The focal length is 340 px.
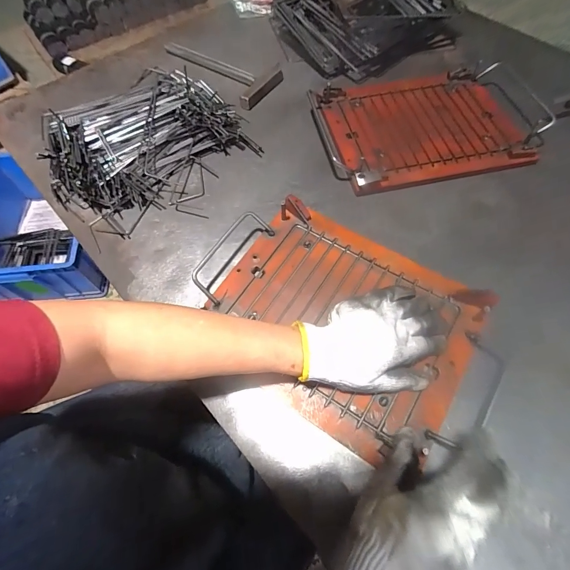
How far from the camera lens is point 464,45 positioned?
70.8cm

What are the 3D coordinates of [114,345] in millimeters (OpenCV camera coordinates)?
(-137, 49, 275)

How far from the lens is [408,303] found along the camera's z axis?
403mm

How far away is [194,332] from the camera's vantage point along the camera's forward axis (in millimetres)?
305

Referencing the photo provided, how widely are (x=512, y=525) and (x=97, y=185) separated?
26.19 inches

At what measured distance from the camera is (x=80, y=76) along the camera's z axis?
0.663 m

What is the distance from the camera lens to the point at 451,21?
0.702m

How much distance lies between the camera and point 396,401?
1.247ft

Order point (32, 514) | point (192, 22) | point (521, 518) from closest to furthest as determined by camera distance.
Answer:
point (32, 514) < point (521, 518) < point (192, 22)

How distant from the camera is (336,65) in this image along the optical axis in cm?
64.7

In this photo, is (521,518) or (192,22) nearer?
(521,518)

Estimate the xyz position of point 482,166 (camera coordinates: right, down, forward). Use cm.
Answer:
(30.9, -18.6, 53.5)

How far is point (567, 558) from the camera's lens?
0.322 metres

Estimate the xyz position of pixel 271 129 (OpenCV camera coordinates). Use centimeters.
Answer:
(-2.5, -27.8, 61.3)

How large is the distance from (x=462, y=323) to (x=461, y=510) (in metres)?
0.214

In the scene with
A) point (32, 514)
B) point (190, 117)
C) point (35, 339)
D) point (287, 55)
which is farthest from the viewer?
point (287, 55)

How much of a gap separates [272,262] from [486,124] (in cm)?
43.6

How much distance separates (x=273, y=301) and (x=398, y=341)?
0.161 meters

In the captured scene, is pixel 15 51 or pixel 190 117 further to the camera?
pixel 15 51

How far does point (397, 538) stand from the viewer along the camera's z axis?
0.259 metres

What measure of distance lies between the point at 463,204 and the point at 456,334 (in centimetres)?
20.4

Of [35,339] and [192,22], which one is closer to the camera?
[35,339]

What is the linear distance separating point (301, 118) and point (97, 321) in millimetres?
499
